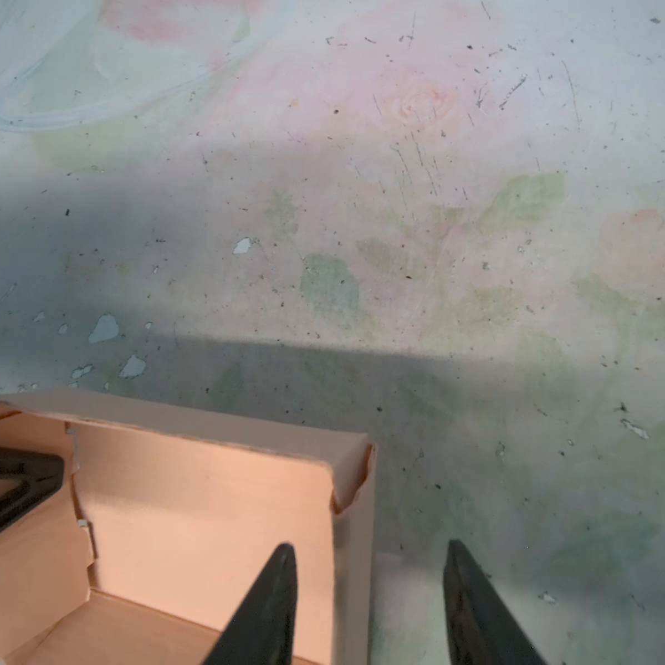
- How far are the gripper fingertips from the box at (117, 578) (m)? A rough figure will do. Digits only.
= 0.15
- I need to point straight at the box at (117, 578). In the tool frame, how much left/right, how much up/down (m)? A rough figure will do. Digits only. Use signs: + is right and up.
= (-0.12, -0.08)
